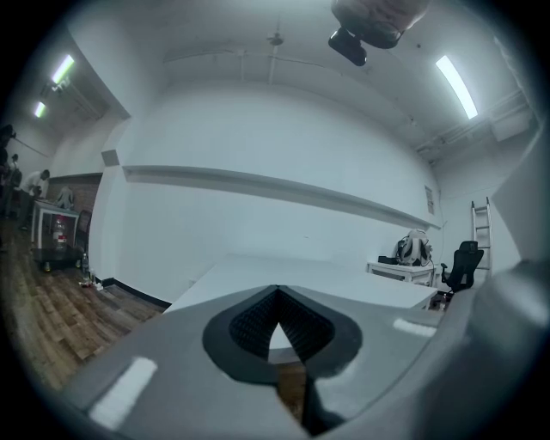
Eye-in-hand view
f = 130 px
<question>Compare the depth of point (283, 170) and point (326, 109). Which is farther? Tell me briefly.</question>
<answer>Between point (283, 170) and point (326, 109), the one lying at greater depth is point (326, 109).</answer>
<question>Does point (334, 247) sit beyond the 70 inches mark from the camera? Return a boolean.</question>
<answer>false</answer>
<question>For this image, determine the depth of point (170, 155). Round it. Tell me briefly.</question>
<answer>The distance from the camera to point (170, 155) is 38 inches.</answer>
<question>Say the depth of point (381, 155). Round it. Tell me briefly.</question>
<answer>The range from the camera to point (381, 155) is 53 inches.</answer>
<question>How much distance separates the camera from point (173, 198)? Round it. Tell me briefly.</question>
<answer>From the lens, point (173, 198) is about 41 inches away.</answer>
